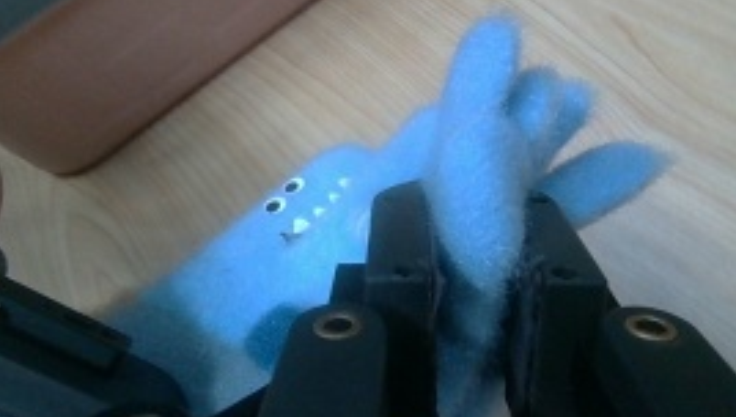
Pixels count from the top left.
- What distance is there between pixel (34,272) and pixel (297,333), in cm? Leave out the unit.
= 23.8
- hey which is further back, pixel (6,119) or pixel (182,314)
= pixel (6,119)
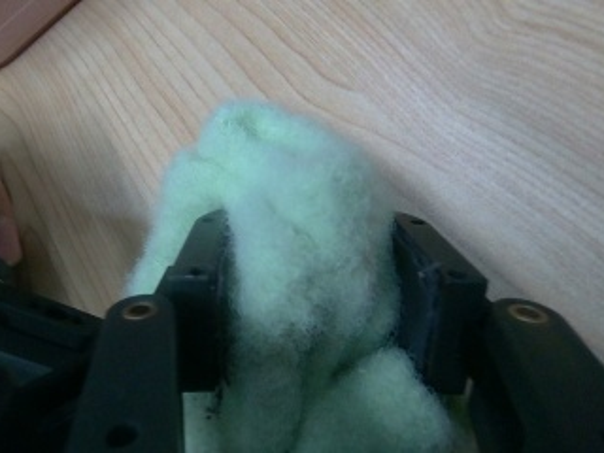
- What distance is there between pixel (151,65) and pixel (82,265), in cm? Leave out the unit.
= 8.9
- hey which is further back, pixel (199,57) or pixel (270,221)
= pixel (199,57)
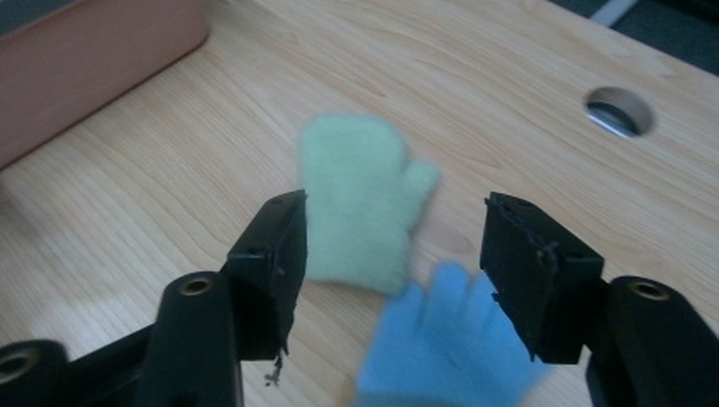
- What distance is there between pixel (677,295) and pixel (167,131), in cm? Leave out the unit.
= 28.1
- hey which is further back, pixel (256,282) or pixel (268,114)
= pixel (268,114)
